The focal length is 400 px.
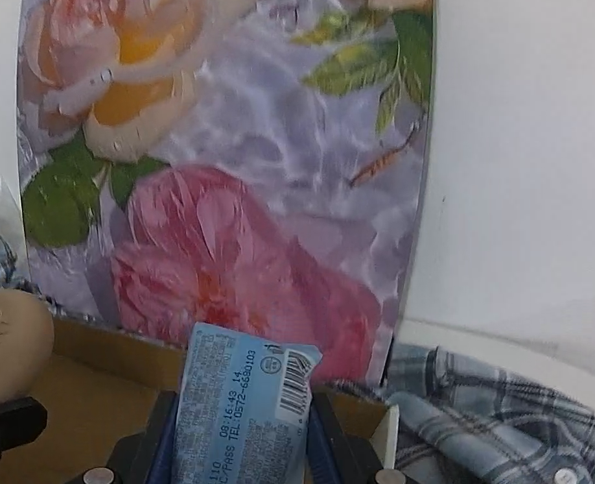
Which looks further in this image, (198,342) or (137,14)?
(137,14)

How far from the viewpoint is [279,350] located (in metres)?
0.112

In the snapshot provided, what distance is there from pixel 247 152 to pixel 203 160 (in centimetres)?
2.7

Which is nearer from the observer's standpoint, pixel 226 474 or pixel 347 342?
pixel 226 474

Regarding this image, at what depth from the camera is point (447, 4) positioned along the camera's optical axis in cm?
18.5

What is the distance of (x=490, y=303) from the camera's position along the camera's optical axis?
0.861ft

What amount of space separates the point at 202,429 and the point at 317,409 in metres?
0.033

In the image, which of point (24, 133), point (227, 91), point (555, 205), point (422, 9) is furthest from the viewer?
point (24, 133)

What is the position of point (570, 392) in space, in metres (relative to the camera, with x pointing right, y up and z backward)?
(0.198, -0.094, -0.218)

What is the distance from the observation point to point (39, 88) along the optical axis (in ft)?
0.770

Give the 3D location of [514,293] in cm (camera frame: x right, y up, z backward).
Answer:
(15.6, -3.1, -25.3)

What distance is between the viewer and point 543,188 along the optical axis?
0.216m

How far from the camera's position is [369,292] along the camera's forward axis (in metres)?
0.195

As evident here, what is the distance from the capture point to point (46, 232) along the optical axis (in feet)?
0.869

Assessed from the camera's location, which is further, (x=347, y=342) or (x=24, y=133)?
(x=24, y=133)

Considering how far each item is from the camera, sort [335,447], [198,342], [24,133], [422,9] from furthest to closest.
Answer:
[24,133], [422,9], [198,342], [335,447]

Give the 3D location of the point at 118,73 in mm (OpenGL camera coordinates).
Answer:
(-103, 107, -211)

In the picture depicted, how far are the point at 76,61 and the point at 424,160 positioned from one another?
22.3 centimetres

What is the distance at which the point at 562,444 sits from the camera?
148mm

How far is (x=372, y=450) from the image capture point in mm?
88

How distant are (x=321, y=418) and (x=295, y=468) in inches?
0.64

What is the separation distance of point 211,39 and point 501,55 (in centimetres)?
16.0

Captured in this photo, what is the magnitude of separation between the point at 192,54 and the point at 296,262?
0.125m
